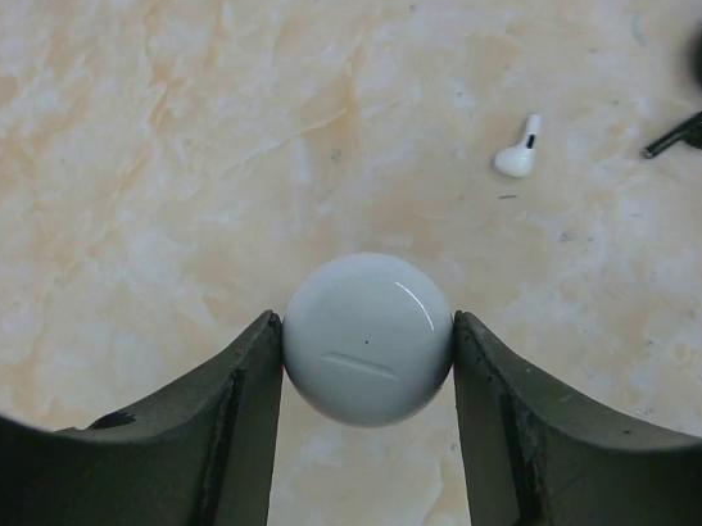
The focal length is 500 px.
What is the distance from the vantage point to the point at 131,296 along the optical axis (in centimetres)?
24.5

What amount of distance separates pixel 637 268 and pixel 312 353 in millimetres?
155

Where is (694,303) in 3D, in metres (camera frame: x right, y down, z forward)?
(0.144, 0.017, 0.203)

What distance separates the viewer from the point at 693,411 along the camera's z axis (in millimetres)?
195

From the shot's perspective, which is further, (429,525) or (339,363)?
(429,525)

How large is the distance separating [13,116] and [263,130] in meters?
0.14

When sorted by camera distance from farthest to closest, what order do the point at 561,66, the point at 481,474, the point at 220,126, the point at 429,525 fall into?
the point at 220,126, the point at 561,66, the point at 429,525, the point at 481,474

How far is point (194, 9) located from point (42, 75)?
0.09 meters

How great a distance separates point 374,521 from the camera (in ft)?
0.68

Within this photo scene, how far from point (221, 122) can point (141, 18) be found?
8.3 centimetres

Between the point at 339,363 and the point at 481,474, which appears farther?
the point at 339,363

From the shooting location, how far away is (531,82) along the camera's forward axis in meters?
0.23

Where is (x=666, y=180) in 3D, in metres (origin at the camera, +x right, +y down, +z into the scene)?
(0.139, -0.037, 0.215)

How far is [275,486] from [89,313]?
0.12 meters

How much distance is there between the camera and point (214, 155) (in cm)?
25.3

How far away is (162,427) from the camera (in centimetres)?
7.0

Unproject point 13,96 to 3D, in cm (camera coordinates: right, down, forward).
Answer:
(-18.7, -9.2, 28.1)

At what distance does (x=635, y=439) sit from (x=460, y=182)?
0.585 feet

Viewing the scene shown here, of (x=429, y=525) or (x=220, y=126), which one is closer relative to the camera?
(x=429, y=525)

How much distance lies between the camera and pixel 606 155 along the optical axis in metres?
0.22

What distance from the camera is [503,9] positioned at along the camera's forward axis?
0.24m

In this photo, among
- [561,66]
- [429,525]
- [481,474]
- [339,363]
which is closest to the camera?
[481,474]

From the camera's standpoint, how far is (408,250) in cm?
22.7
